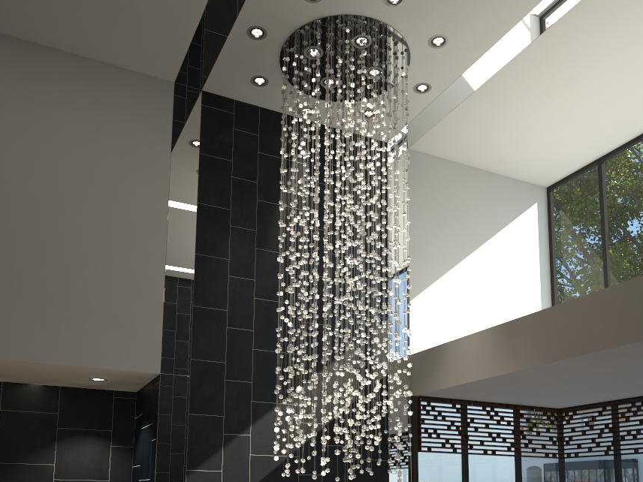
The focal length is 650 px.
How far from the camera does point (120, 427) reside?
711 cm

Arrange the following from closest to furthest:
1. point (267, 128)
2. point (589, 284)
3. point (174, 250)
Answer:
point (174, 250)
point (267, 128)
point (589, 284)

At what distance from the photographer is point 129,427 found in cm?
715

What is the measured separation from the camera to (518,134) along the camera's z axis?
8.30 metres

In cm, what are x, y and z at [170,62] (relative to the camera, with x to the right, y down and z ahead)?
(-153, -174, 716)

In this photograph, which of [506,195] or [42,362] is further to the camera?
[506,195]

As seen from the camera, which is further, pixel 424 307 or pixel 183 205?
pixel 424 307

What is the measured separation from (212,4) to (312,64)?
1.17 meters

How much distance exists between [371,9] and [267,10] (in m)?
0.94

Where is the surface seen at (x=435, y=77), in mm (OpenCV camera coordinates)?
(1179, -1634, 7346)

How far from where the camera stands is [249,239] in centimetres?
720

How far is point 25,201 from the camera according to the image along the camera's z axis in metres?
6.31

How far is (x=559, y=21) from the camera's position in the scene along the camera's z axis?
21.6 feet

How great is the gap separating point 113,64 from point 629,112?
564 centimetres

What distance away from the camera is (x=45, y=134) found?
21.7 ft

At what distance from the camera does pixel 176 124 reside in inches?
287

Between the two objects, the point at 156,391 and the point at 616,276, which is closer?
the point at 156,391

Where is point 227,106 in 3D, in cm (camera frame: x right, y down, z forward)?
(-103, -142, 765)

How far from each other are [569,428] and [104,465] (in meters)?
5.73

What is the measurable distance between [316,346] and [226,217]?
1.68 metres

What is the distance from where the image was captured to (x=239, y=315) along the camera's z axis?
6844 mm

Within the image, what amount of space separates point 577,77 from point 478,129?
1.24 metres

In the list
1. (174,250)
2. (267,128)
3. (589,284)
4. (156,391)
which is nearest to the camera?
(156,391)
